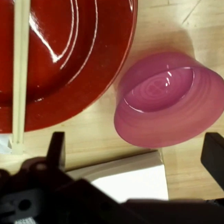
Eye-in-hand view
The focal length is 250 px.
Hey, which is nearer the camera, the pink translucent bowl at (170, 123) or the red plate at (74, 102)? the red plate
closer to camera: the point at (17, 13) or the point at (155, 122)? the point at (17, 13)
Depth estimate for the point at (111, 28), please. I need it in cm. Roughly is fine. ~22 centimetres
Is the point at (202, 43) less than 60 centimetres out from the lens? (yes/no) yes
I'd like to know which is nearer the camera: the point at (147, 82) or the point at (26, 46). the point at (26, 46)
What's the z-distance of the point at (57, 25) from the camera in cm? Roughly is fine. ~22 centimetres
